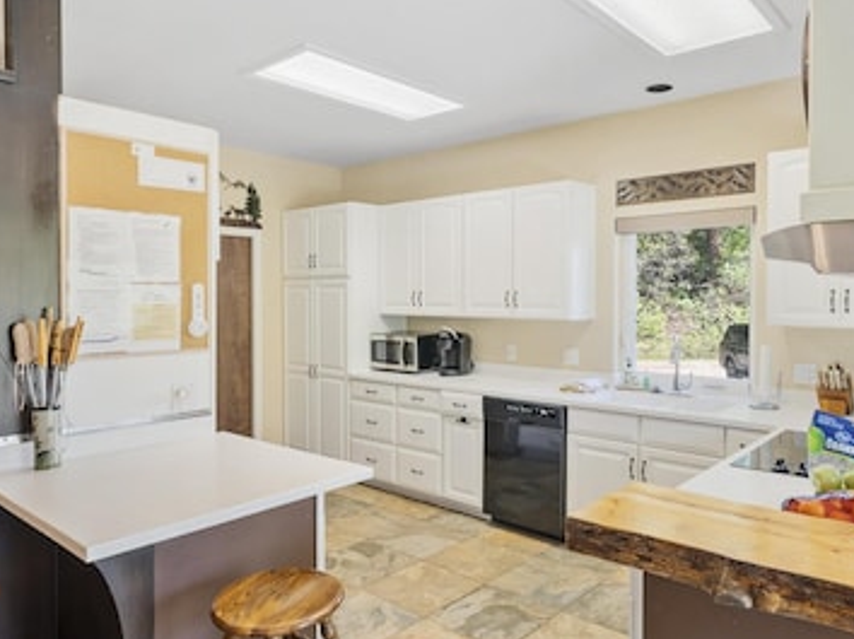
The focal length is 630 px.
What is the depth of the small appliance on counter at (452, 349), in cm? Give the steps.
Endpoints: (453, 329), (453, 376)
Actual size ≈ 35.9 cm
Apparent size = 376 - 329 = 47 px
Distance from the camera = focal length · actual size / apparent size = 630 · 35.9 / 47 = 481.2 cm
